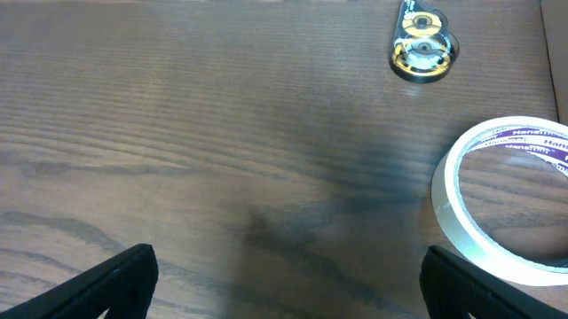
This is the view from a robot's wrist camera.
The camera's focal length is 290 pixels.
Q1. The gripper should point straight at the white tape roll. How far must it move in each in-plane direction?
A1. Right: 0.147 meters / up: 0.011 meters

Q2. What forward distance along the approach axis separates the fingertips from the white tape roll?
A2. Around 0.086 meters

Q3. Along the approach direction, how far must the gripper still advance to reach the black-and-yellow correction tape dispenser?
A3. Around 0.155 meters

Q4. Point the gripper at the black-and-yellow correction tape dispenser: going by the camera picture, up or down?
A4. Up

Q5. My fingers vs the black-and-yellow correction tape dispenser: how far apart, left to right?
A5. Right: 0.104 meters

